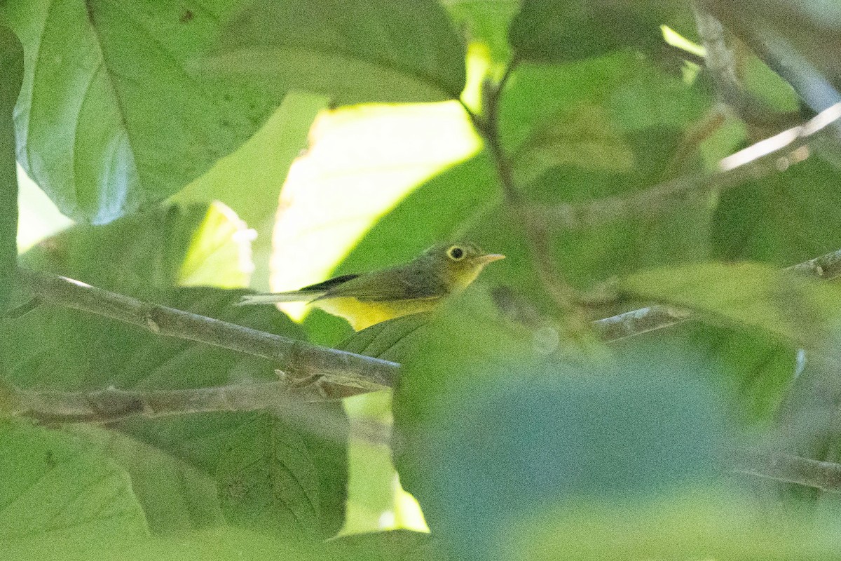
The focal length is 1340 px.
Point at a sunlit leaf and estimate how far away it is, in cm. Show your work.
Position in the image: (359, 182)
Edge pixels: (272, 265), (455, 104)
Size in the image = √((455 - 272)² + (265 - 104)²) = 244 px
Physical size ≈ 9.6 cm
Depth = focal length · physical size / size in the image = 1340 · 9.6 / 244 = 52.7 cm
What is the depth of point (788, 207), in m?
0.478
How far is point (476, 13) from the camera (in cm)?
50.0
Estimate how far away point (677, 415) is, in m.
0.318
